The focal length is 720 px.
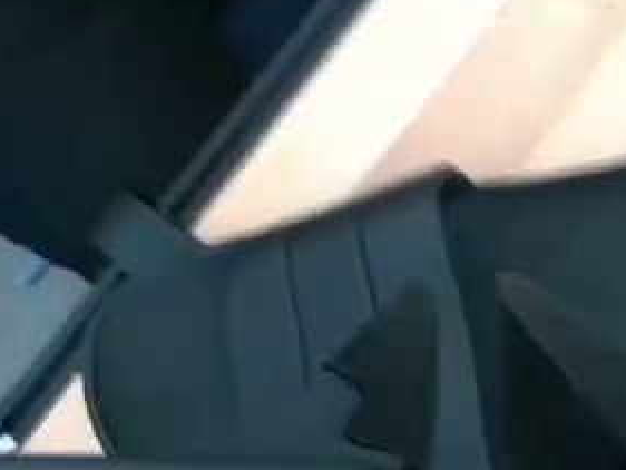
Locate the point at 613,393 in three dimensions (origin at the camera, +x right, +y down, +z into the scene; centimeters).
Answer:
(2.8, 1.5, 6.6)

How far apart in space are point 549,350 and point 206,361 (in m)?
0.162

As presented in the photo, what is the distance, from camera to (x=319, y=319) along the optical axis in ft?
0.679

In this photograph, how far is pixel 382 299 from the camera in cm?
19.9

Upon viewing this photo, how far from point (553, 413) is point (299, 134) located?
0.711 feet

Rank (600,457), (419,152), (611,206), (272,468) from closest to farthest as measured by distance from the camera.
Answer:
(272,468) < (600,457) < (611,206) < (419,152)

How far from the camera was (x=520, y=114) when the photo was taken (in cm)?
25.2

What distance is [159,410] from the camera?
23.5 cm

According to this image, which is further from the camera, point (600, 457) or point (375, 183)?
point (375, 183)

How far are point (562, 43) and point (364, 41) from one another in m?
0.077

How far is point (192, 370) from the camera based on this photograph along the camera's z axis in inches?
9.00

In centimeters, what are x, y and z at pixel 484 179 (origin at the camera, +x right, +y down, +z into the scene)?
(6.2, -2.0, 25.1)

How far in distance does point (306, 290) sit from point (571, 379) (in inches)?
5.66

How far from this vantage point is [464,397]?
7.17 inches

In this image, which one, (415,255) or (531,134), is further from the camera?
(531,134)

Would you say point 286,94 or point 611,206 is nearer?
point 611,206

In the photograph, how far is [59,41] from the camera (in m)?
0.547

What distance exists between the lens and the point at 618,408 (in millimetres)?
63

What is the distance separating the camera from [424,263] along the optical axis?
0.196 metres

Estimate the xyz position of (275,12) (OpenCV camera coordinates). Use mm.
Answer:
(-29, -180, 575)

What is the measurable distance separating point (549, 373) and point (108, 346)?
0.200 m

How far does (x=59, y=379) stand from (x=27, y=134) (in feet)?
1.045

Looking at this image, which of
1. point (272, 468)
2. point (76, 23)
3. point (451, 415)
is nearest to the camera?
point (272, 468)
